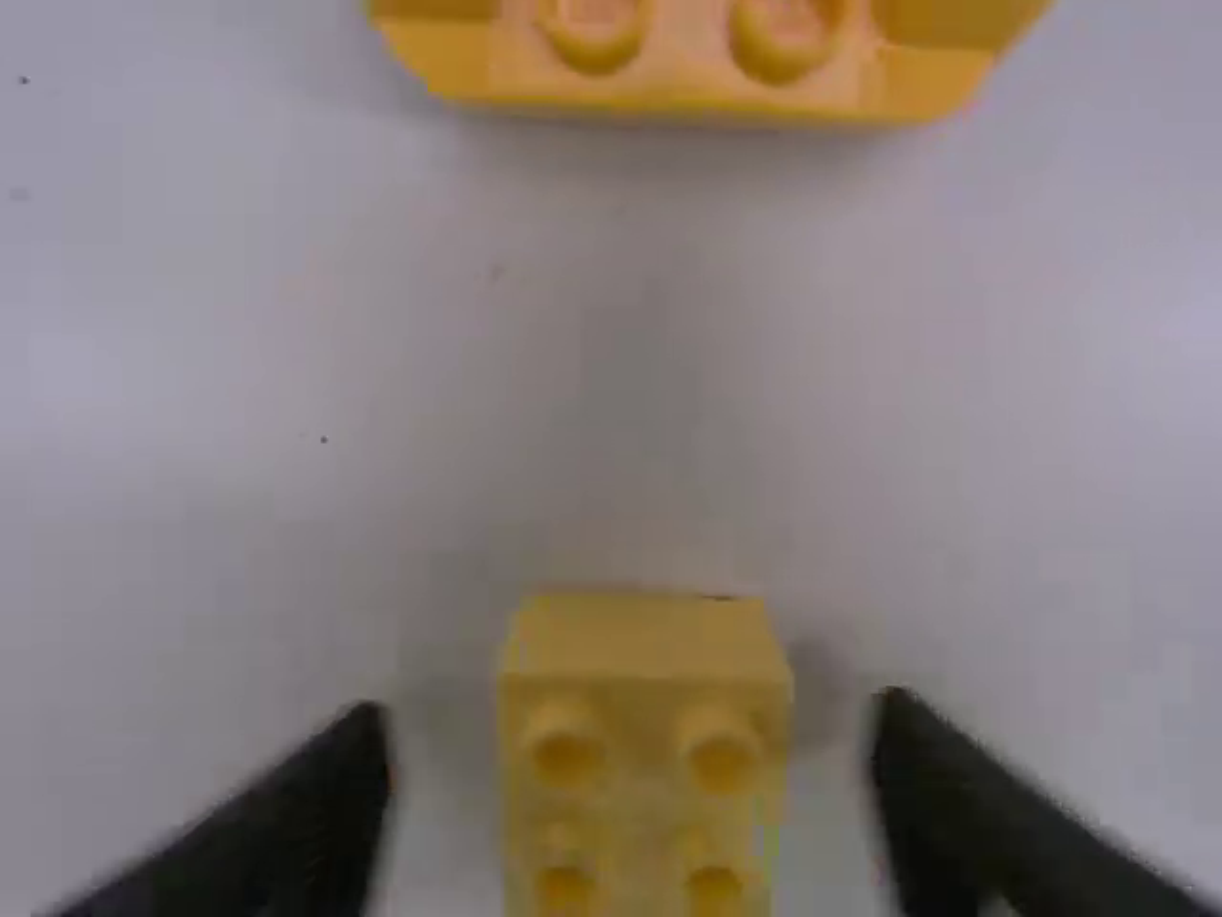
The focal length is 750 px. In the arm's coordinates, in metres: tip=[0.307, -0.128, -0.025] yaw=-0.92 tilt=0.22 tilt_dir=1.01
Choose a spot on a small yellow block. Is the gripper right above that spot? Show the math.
Small yellow block: pixel (644, 734)
Going straight down, the gripper lands at: (631, 736)
Offset right in the image ~ 0.002 m
Offset up in the image ~ 0.010 m
Image right, in the arm's axes = (cos(yaw), sin(yaw)) = (cos(-0.92), sin(-0.92)) = (0.606, -0.796)
Image up, in the arm's axes = (-sin(yaw), cos(yaw)) = (0.796, 0.606)
Move = offset right * image right + offset up * image up = 0.002 * (0.606, -0.796) + 0.010 * (0.796, 0.606) = (0.009, 0.004) m
New position = tip + move = (0.307, -0.128) + (0.009, 0.004) = (0.316, -0.124) m
Distance to move = sqrt(0.009**2 + 0.004**2) = 0.010 m
Lined up (within 0.02 m)? 0.010 < 0.02, so yes
